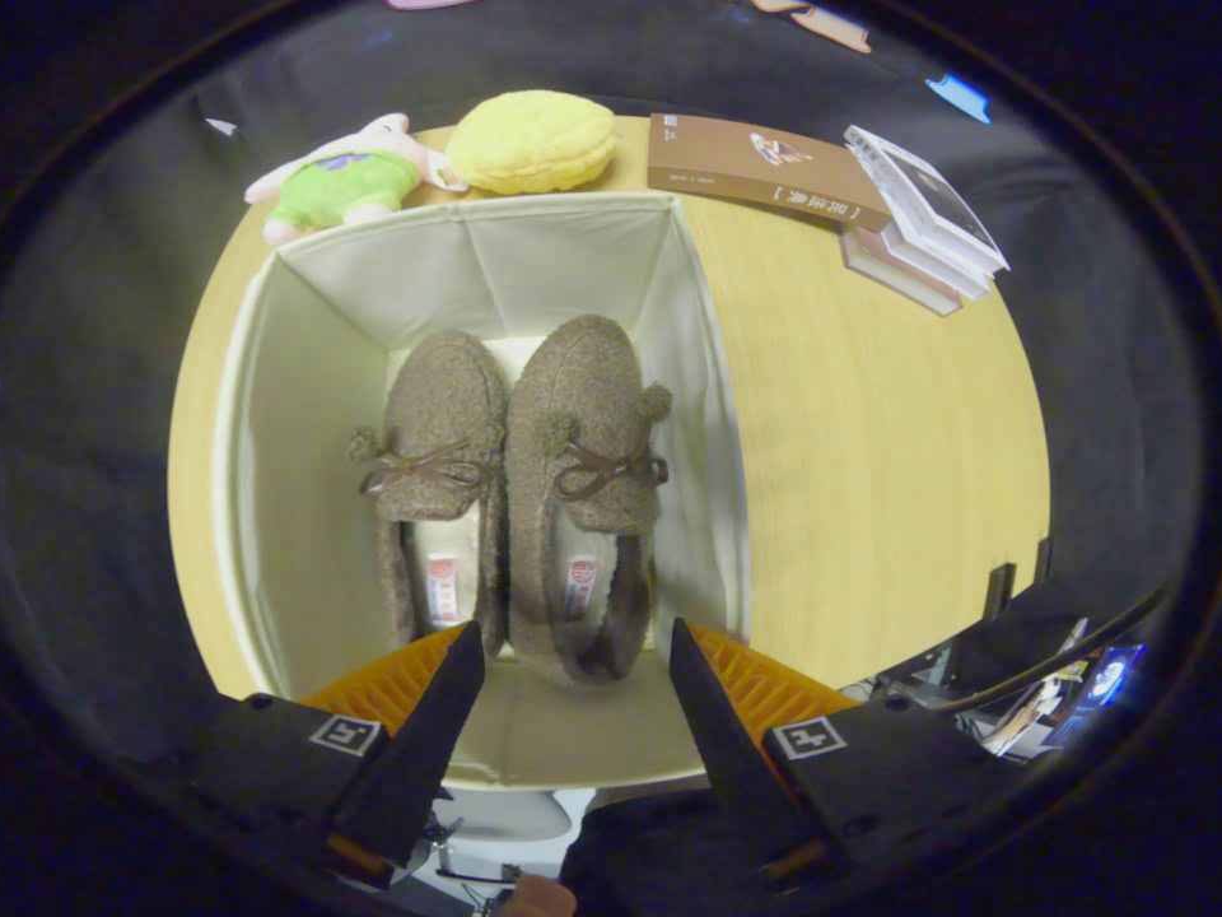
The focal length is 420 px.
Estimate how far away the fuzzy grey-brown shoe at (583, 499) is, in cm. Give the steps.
Real size ≈ 6.9 cm
Endpoints: (508, 496), (655, 503)
Size in pixels = sqrt((655 - 508)^2 + (503 - 496)^2) = 147 px
Distance = focal length * real size / size in pixels = 420 * 6.9 / 147 = 19.7 cm
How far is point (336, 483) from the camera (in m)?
0.21
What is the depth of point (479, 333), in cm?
27.1
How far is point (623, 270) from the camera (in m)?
0.20
